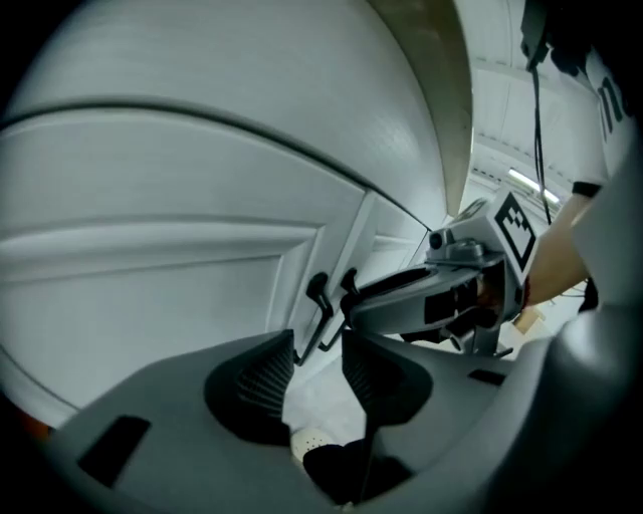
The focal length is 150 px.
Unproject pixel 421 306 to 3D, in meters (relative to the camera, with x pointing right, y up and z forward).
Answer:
(0.065, -0.032, 0.084)

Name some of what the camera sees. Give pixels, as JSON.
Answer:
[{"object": "cabinet door", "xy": [151, 270]}]

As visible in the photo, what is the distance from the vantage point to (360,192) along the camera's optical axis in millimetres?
109

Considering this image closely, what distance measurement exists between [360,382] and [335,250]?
0.089 metres

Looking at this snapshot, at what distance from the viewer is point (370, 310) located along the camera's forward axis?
0.100m

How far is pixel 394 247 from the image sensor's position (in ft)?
0.626

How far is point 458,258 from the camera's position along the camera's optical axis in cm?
10.0

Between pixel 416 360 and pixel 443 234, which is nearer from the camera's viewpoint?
pixel 416 360

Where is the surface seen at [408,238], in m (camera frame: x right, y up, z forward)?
(0.136, 0.028, 0.213)

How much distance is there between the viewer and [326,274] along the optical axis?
0.111 metres

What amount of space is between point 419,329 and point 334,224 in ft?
0.304

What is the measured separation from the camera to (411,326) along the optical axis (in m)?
0.088

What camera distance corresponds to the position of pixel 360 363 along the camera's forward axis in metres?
0.077

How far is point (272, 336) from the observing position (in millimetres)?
84

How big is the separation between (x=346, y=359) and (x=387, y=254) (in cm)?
14.0

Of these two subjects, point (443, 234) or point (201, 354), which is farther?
point (443, 234)
